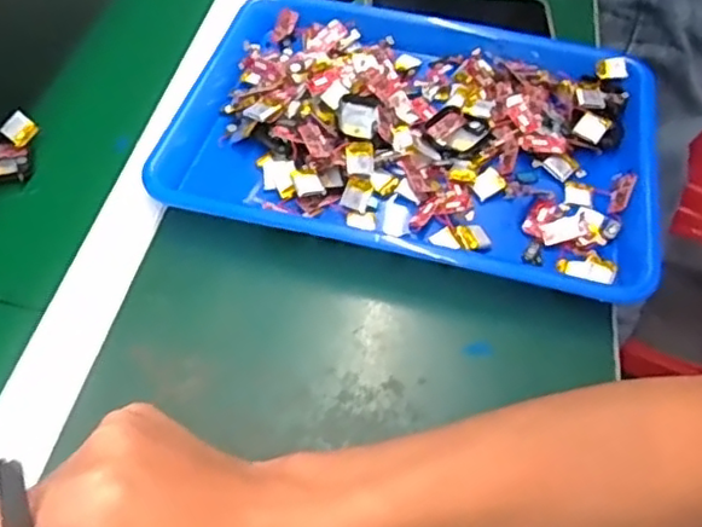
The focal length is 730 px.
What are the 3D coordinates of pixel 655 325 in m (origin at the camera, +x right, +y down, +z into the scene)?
(0.543, 0.111, 1.312)

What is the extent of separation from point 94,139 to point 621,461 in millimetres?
411

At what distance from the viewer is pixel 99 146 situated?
1.728ft

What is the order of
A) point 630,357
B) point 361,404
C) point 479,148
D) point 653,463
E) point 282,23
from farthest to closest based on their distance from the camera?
point 630,357 → point 282,23 → point 479,148 → point 361,404 → point 653,463

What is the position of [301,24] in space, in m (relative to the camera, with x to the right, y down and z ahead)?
(-0.041, -0.196, 0.592)

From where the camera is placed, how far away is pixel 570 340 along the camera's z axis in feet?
1.413

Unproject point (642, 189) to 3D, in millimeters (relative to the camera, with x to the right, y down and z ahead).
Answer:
(194, -50, 489)

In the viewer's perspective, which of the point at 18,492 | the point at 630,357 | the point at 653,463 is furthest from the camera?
the point at 630,357

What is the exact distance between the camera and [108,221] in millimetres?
469

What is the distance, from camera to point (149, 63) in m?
0.591

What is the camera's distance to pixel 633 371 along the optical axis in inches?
42.31

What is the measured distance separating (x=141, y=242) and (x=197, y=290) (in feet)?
0.169

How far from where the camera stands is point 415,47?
1.975ft

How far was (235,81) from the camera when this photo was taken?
550 mm

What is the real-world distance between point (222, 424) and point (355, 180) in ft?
0.602

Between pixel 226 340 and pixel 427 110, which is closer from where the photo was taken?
pixel 226 340

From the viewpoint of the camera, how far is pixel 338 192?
19.27 inches

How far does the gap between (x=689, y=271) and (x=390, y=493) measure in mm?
1226

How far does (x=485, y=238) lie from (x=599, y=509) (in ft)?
0.620

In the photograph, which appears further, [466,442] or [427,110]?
[427,110]

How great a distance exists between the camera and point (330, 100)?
0.530 meters

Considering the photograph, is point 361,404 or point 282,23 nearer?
point 361,404

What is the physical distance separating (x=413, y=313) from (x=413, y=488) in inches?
5.72
